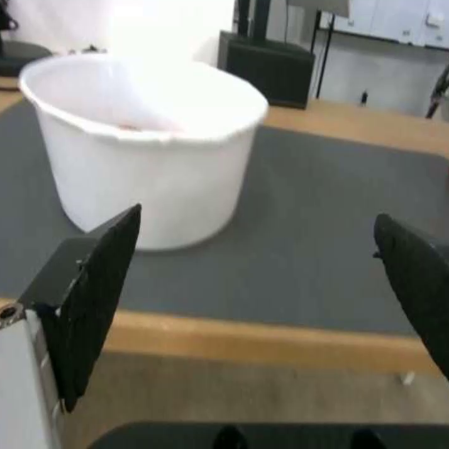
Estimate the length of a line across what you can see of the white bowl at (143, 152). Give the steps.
Physical size ≈ 17.7 cm
Edges: (45, 144), (246, 162)
Size in pixels = sqrt((246 - 45)^2 + (162 - 144)^2) = 202 px
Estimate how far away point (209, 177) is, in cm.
26.1
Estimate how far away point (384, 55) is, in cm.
296.7
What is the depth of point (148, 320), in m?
0.23
